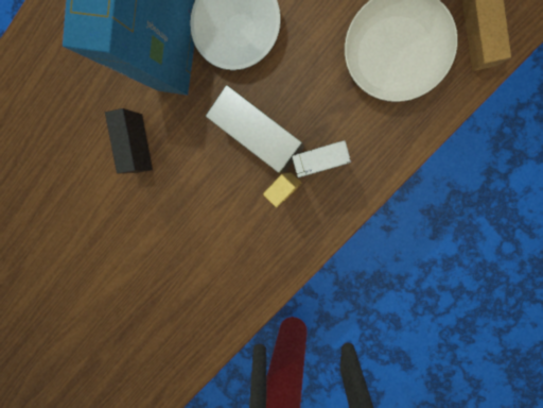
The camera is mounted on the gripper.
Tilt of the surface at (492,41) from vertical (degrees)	90
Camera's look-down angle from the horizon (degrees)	80
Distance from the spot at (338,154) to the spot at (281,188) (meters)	0.067
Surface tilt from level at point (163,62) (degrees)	90
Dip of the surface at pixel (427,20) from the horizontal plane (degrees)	47
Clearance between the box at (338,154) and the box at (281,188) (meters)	0.010
